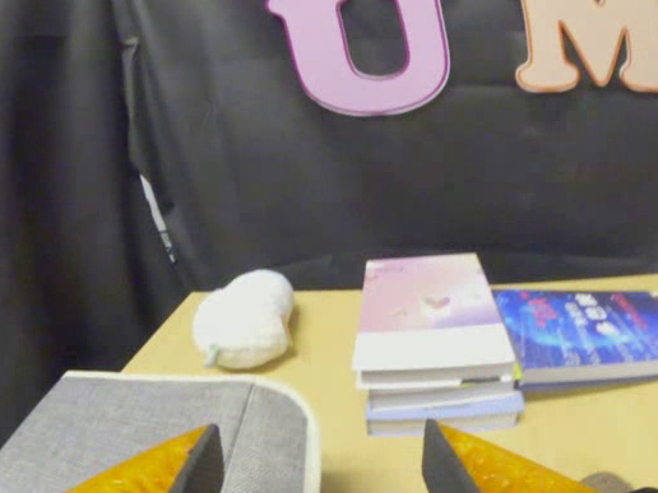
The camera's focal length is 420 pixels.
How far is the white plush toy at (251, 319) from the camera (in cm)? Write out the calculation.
Physical size ≈ 12.4 cm
Edge pixels: (194, 319), (287, 319)
Size in pixels = 287 - 194 = 93 px
Depth = focal length · physical size / size in pixels = 420 · 12.4 / 93 = 56.0 cm
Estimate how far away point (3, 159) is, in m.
0.46
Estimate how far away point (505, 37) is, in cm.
57.1
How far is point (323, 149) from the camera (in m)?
0.77
